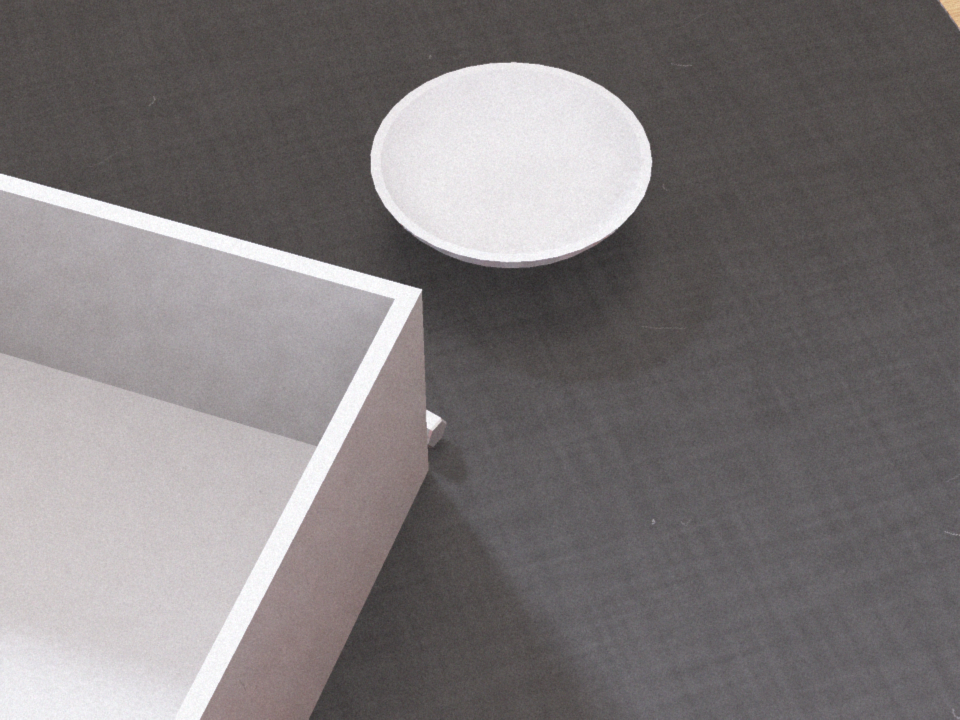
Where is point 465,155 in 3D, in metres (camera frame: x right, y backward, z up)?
(-0.005, -0.673, 0.064)

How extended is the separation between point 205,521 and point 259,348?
0.050 meters

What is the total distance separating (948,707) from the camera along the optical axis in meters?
0.551

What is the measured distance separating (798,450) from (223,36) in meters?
0.245

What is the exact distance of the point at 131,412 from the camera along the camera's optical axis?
0.610 m

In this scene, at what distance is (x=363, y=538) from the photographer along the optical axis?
553mm

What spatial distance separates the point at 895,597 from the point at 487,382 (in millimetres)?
131

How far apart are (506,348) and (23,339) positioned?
0.138 metres

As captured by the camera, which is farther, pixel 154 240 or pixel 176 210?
pixel 176 210

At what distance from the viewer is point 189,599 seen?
0.569 m

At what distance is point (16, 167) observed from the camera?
0.676 meters

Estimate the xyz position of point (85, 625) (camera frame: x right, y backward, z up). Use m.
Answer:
(-0.103, -0.564, -0.069)

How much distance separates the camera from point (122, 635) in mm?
562

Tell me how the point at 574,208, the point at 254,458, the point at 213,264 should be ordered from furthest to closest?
the point at 574,208
the point at 254,458
the point at 213,264

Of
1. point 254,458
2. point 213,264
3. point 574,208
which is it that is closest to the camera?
point 213,264

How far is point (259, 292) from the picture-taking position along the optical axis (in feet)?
1.833

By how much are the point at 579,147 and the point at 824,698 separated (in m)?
0.202

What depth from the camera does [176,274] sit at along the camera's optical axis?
566mm

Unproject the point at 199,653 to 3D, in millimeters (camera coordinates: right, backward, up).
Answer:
(-72, -559, -76)

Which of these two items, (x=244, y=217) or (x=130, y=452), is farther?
(x=244, y=217)

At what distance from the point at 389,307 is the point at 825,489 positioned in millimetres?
137

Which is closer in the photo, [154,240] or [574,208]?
[154,240]

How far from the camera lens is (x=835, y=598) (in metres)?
0.572
